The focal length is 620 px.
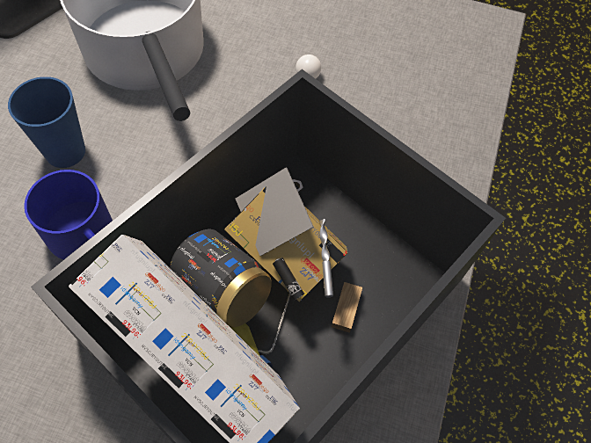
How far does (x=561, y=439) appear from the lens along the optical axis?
1586 mm

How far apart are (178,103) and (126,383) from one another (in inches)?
13.85

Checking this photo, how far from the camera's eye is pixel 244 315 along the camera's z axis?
68.3 centimetres

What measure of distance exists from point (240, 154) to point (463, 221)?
0.908 ft

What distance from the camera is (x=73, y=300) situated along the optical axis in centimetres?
67.4

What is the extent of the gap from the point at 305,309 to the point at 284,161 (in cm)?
22.1

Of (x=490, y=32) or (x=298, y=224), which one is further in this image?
(x=490, y=32)

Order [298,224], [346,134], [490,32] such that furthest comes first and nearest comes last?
[490,32] → [346,134] → [298,224]

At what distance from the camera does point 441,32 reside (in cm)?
103.3

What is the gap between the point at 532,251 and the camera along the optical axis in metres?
1.837

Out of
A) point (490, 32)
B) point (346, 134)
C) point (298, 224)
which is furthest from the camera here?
point (490, 32)

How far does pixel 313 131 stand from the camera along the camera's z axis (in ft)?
2.694

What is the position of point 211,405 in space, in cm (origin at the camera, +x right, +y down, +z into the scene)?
(-6.9, 15.1, 50.4)

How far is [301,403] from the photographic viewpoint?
0.733 m

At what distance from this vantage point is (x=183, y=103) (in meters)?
0.762

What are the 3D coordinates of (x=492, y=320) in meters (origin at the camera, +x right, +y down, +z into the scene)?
(0.547, 0.275, 1.730)

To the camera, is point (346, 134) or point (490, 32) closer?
point (346, 134)

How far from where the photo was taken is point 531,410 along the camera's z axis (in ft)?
5.307

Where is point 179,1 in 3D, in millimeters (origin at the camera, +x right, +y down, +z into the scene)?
(-191, -363, 1017)

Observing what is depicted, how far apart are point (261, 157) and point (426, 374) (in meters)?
0.344

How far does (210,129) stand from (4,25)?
1.281 feet

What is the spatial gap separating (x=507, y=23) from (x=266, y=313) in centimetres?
65.8
